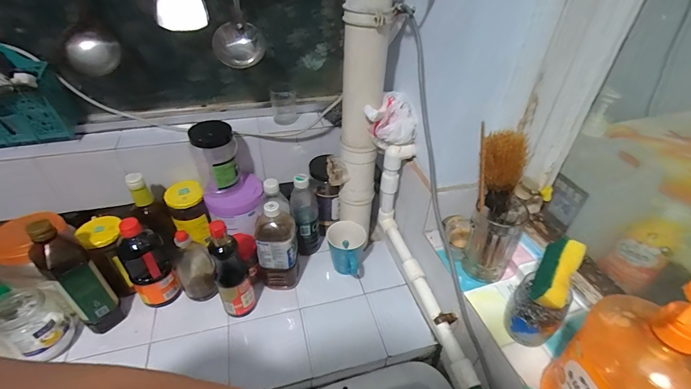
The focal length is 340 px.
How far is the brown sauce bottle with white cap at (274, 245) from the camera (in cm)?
74.3
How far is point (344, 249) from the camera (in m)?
0.757
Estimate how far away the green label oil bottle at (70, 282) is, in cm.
64.2
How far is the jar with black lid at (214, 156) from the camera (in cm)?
73.9
